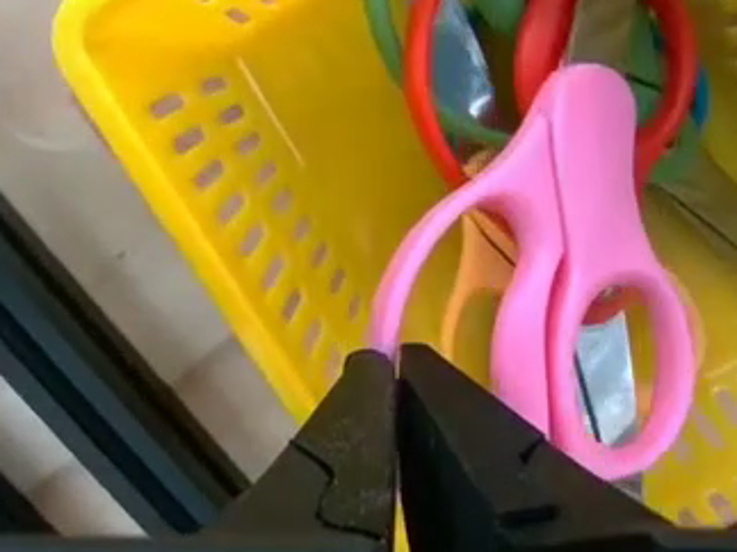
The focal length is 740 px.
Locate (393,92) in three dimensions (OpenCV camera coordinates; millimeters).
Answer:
(5, -40, 160)

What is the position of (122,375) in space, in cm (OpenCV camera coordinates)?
(-6.0, 2.4, 17.6)

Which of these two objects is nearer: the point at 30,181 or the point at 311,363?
the point at 311,363

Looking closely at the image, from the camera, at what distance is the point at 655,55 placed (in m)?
0.131

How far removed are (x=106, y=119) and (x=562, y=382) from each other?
0.246ft

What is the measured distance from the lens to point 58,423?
17.1 cm

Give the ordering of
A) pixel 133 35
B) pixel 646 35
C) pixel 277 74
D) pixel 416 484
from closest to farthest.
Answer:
pixel 416 484, pixel 133 35, pixel 646 35, pixel 277 74

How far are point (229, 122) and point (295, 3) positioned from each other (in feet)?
0.094

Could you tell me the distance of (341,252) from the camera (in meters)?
0.167

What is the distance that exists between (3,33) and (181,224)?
8.9cm

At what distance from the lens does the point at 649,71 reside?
0.422 feet

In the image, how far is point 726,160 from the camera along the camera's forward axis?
6.51 inches

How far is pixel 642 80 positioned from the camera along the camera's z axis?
0.128 meters

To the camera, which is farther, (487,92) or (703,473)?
(703,473)

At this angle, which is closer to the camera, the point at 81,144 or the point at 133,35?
the point at 133,35

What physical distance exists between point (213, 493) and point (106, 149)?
0.087m

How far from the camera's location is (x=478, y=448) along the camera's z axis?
75 mm

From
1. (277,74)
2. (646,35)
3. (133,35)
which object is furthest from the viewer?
(277,74)

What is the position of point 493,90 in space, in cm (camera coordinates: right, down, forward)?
(2.2, -3.3, 13.3)

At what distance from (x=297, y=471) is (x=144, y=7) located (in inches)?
2.90

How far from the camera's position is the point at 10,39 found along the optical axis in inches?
6.24

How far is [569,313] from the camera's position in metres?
0.109

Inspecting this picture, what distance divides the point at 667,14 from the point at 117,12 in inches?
3.63
